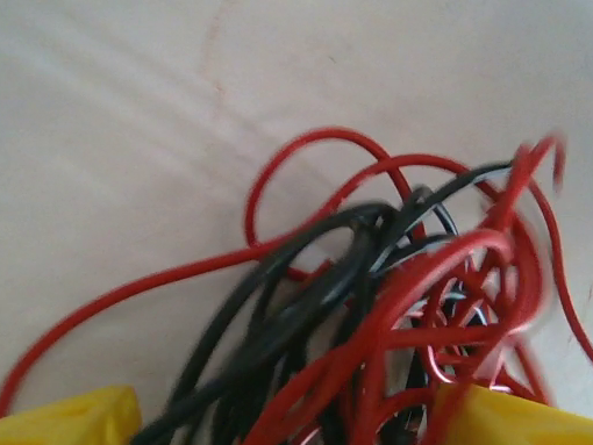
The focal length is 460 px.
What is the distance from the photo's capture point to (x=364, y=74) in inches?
6.34

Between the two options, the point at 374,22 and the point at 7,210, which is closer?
the point at 7,210

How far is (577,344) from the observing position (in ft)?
0.545

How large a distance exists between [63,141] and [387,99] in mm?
105

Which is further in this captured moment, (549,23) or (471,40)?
(549,23)

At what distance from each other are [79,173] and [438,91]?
0.418ft

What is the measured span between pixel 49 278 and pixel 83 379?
0.026 metres

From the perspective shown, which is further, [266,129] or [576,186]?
[576,186]

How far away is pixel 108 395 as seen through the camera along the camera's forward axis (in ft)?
0.276

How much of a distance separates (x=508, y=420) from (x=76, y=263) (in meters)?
0.099

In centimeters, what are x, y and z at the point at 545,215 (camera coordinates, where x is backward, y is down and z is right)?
(-17.6, -0.3, 9.4)

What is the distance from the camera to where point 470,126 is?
0.571ft

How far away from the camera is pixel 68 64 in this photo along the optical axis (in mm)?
123

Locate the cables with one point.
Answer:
[371,298]

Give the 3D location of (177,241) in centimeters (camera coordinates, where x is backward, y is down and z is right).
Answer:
(-12.2, 0.5, -3.2)

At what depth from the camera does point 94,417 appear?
76mm

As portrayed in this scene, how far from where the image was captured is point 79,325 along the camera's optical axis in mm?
107

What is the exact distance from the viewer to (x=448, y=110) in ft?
0.563
